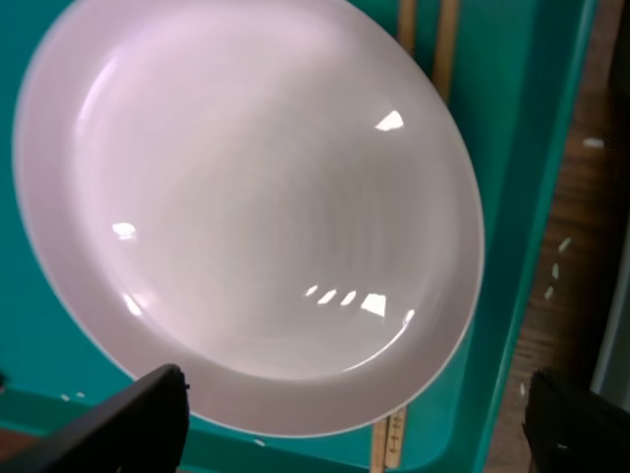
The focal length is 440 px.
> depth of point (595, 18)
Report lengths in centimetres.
12.7 cm
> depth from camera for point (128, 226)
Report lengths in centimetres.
19.9 cm
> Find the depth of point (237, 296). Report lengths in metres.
0.198 m
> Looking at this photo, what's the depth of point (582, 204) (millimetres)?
148 mm
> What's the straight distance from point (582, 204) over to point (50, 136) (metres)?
0.206 m
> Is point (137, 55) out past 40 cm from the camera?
no
